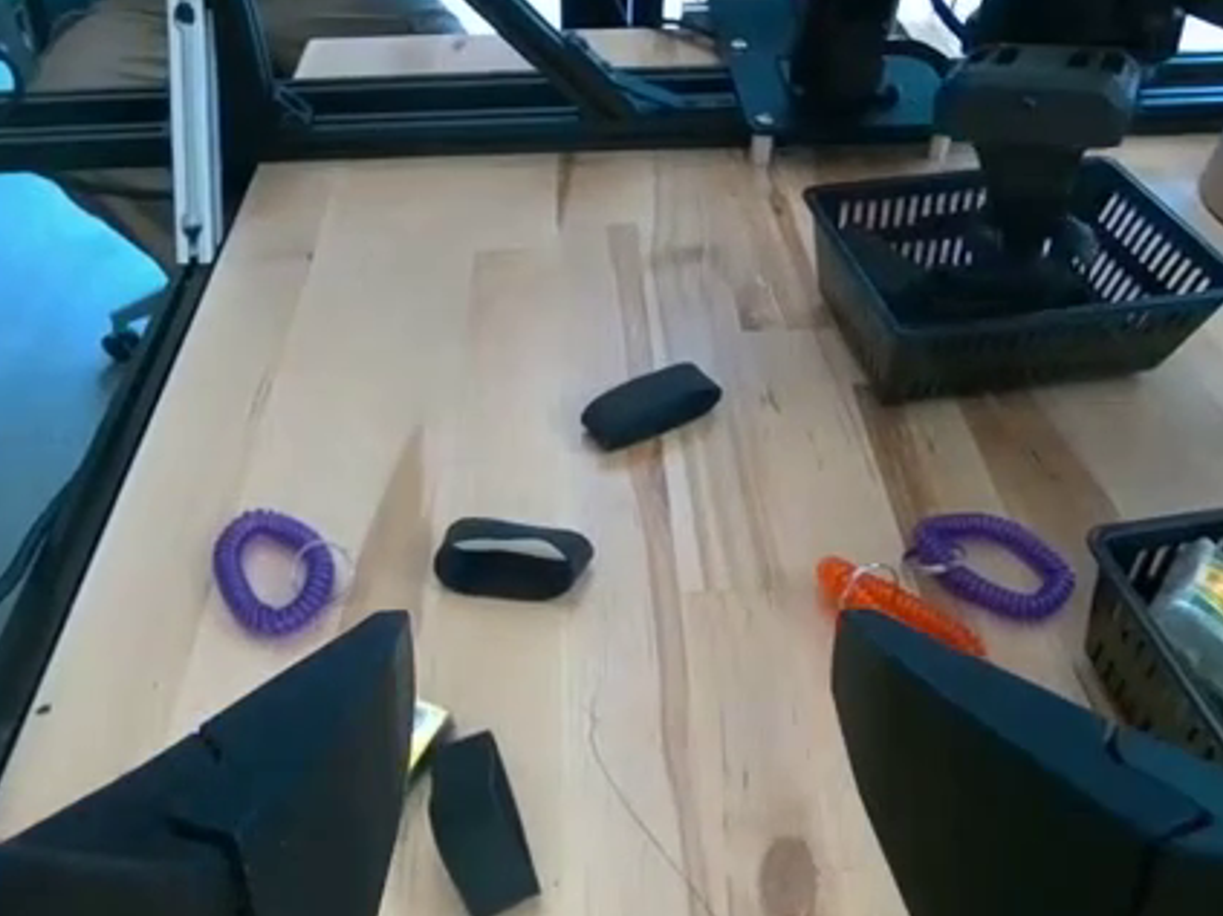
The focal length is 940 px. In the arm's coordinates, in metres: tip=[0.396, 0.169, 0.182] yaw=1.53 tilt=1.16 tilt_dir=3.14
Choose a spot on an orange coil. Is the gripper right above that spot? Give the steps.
Orange coil: at (854, 585)
Where the gripper would land: below the image
Gap right in the image ≈ 0.080 m
Gap up in the image ≈ 0.145 m
Image right, in the arm's axes = (cos(yaw), sin(yaw)) = (cos(1.53), sin(1.53)) = (0.041, 0.999)
Image up, in the arm's axes = (-sin(yaw), cos(yaw)) = (-0.999, 0.041)
Move = gap right × image right + gap up × image up = 0.080 × (0.041, 0.999) + 0.145 × (-0.999, 0.041) = (-0.142, 0.086) m
New position = tip + move = (0.396, 0.169) + (-0.142, 0.086) = (0.254, 0.255) m
Length of the move = √((-0.142)² + 0.086²) = 0.166 m
Lined up (within 0.02 m)? 0.166 ≥ 0.02, so no
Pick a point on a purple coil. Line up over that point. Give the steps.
Purple coil: at (267, 527)
Where the gripper would land: below the image
Gap right in the image ≈ -0.138 m
Gap up in the image ≈ 0.184 m
Image right, in the arm's axes = (cos(yaw), sin(yaw)) = (cos(1.53), sin(1.53)) = (0.041, 0.999)
Image up, in the arm's axes = (-sin(yaw), cos(yaw)) = (-0.999, 0.041)
Move = gap right × image right + gap up × image up = -0.138 × (0.041, 0.999) + 0.184 × (-0.999, 0.041) = (-0.189, -0.130) m
New position = tip + move = (0.396, 0.169) + (-0.189, -0.130) = (0.207, 0.039) m
Length of the move = √((-0.189)² + (-0.130)²) = 0.229 m
Lined up before moving (within 0.02 m)? 0.229 ≥ 0.02, so no
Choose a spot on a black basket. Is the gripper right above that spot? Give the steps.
Black basket: at (1007, 353)
Where the gripper would land: below the image
Gap right in the image ≈ 0.164 m
Gap up in the image ≈ 0.249 m
Image right, in the arm's axes = (cos(yaw), sin(yaw)) = (cos(1.53), sin(1.53)) = (0.041, 0.999)
Image up, in the arm's axes = (-sin(yaw), cos(yaw)) = (-0.999, 0.041)
Move = gap right × image right + gap up × image up = 0.164 × (0.041, 0.999) + 0.249 × (-0.999, 0.041) = (-0.242, 0.174) m
New position = tip + move = (0.396, 0.169) + (-0.242, 0.174) = (0.154, 0.343) m
Length of the move = √((-0.242)² + 0.174²) = 0.298 m
Lined up (within 0.02 m)? 0.298 ≥ 0.02, so no
